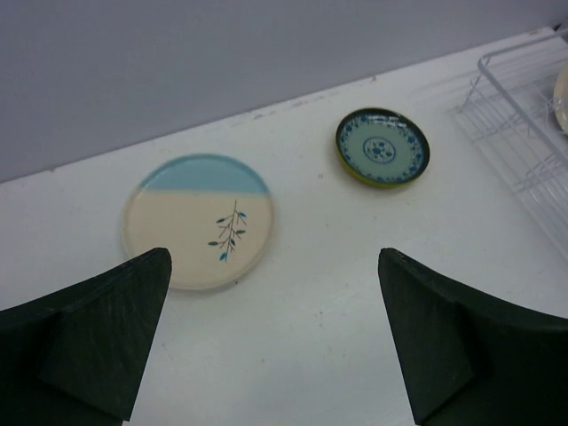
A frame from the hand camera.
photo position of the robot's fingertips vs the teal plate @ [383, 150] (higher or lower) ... Lower
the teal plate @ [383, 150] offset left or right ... Right: 16.0 centimeters
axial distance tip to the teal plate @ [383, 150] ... 34.8 centimeters
